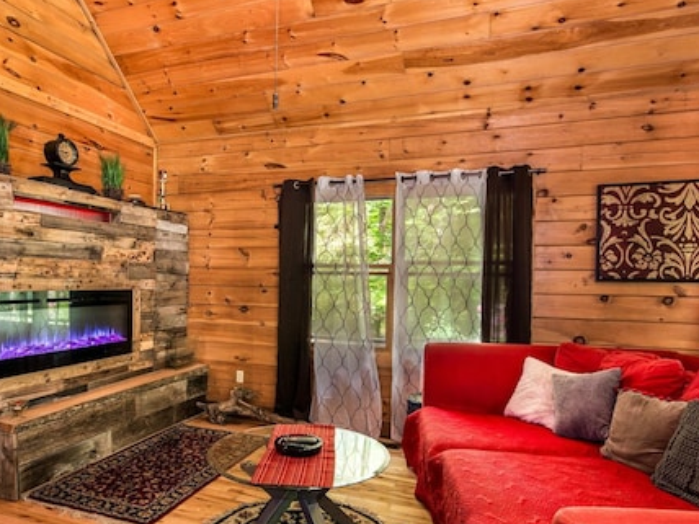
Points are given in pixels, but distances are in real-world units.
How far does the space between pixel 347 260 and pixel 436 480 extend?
2039 mm

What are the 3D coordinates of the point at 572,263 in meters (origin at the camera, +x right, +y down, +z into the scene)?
(1.59, 0.02, 3.57)

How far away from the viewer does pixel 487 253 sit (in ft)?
11.8

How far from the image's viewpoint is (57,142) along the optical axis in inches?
118

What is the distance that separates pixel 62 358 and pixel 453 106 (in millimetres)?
3372

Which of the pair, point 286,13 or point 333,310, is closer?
point 286,13

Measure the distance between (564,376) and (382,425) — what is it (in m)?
1.65

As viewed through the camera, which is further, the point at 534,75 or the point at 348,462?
the point at 534,75

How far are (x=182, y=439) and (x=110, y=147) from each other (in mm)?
2535

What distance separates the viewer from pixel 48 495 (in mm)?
2399

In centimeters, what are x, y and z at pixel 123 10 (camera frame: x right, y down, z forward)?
(-170, -187, 345)

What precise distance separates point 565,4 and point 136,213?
3.24 metres

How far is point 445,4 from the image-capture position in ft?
10.2

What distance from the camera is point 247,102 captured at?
13.1 feet

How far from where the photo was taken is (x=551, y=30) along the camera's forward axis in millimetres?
3183

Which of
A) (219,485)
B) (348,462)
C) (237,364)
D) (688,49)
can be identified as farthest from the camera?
(237,364)

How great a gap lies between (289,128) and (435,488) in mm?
3114

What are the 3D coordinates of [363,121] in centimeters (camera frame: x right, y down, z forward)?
(9, -115, 398)

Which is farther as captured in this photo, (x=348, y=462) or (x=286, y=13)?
(x=286, y=13)

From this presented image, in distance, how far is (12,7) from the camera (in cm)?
301

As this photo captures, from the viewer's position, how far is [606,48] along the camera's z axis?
3.25 meters

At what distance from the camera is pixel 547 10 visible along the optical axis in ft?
10.1

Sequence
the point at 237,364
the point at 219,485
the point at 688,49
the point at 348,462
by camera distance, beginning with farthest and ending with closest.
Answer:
1. the point at 237,364
2. the point at 688,49
3. the point at 219,485
4. the point at 348,462
